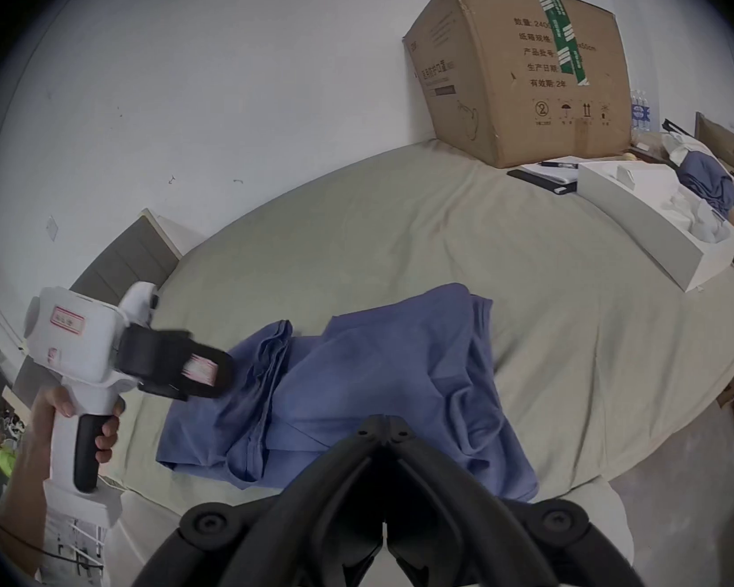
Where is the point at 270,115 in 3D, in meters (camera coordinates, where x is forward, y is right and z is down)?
(0.879, -0.425, -0.778)

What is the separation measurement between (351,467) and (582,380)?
0.674 feet

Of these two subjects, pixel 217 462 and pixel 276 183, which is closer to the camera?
pixel 217 462

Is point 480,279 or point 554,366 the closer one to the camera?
point 554,366

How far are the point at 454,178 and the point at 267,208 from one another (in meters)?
0.771

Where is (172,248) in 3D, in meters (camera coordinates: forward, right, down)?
(1.184, -1.127, -0.279)

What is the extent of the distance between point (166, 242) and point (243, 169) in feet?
2.102

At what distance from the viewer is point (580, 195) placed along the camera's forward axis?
0.328 m

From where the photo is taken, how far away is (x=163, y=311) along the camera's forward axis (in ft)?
2.187

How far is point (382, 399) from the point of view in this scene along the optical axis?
167mm

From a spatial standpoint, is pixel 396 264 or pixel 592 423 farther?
pixel 396 264

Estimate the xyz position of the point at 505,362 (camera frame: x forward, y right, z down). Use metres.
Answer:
(0.196, 0.123, 0.060)

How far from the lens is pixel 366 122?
93.9 centimetres

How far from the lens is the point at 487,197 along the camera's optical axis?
415mm

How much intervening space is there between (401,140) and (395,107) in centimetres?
15.9

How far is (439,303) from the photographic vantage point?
0.219m

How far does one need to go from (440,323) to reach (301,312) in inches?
8.57

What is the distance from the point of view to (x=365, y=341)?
0.216m

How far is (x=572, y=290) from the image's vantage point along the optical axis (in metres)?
0.216

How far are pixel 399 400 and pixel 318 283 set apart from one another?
265mm

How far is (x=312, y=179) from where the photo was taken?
3.584ft

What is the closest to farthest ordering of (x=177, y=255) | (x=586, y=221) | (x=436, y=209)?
(x=586, y=221), (x=436, y=209), (x=177, y=255)

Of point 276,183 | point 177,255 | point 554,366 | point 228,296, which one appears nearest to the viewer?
point 554,366
